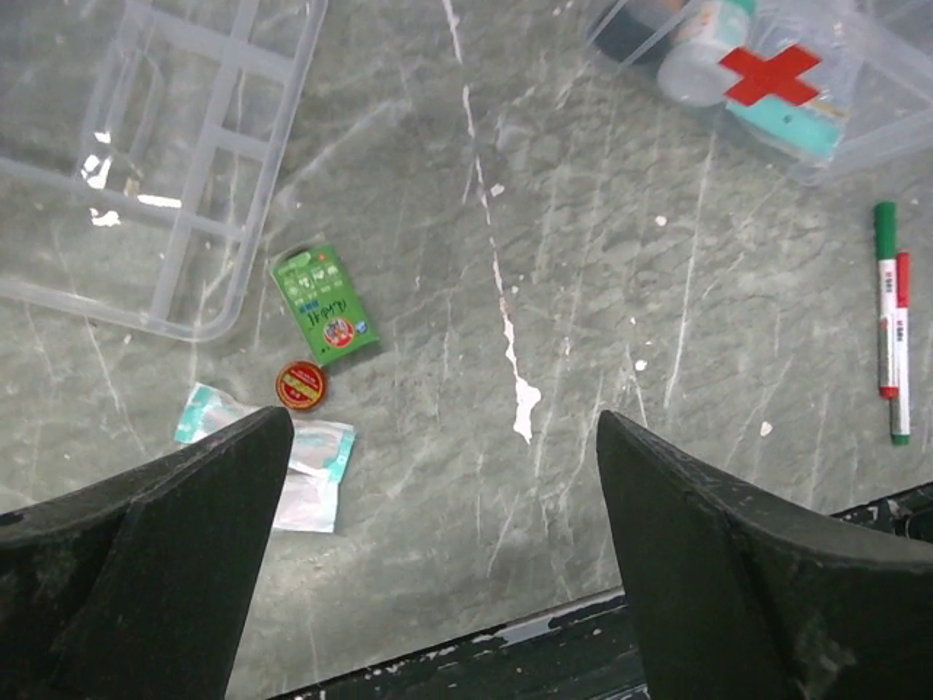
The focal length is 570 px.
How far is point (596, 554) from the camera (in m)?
0.35
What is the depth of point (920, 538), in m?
0.41
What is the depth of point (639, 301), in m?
0.36
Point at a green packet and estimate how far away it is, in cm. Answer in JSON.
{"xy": [312, 277], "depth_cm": 29.0}
